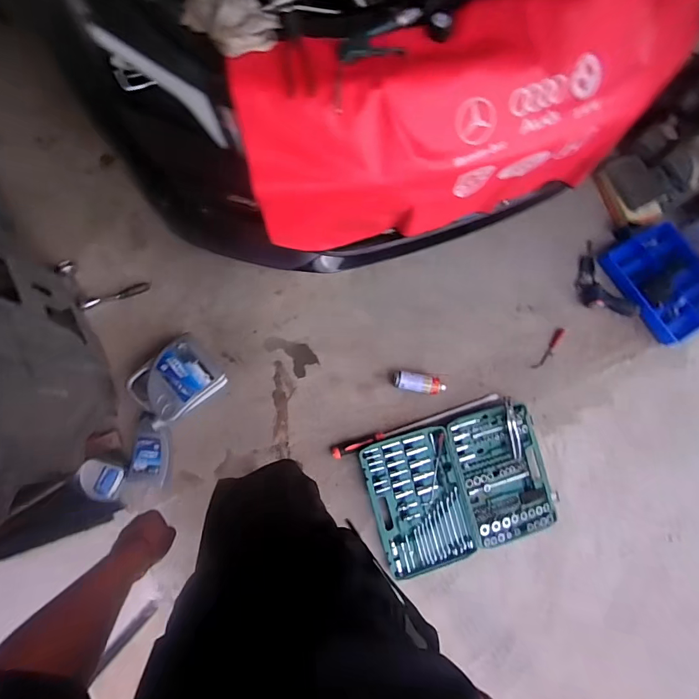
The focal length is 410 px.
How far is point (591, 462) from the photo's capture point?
159.0 cm

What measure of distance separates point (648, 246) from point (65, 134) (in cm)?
240.5

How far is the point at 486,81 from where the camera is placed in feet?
2.777

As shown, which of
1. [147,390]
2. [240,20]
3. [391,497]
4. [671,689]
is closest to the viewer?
[240,20]

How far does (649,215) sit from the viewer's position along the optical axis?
1780mm

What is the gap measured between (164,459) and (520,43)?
1.436 metres

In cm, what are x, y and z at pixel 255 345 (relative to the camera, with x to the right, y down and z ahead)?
(-34.6, -1.4, 146.7)

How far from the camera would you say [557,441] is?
158.0cm

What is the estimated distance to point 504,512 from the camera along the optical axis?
57.61 inches

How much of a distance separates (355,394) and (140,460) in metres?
0.746

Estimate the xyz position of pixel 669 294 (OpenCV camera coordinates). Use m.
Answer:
(1.303, -0.224, 1.736)

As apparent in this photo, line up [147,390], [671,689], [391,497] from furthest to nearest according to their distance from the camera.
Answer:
[671,689], [391,497], [147,390]

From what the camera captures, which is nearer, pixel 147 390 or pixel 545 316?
pixel 147 390

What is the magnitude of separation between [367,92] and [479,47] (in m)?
0.263

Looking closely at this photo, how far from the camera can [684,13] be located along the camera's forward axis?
958 millimetres

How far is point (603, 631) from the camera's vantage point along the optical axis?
160.2cm

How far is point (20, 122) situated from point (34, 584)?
5.427 feet

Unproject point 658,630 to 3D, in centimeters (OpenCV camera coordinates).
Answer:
(114.7, 104.5, 156.7)

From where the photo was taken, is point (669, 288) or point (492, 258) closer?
point (492, 258)

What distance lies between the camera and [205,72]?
787 millimetres

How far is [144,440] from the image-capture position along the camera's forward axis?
1270 mm

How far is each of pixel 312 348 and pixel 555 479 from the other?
3.497 feet
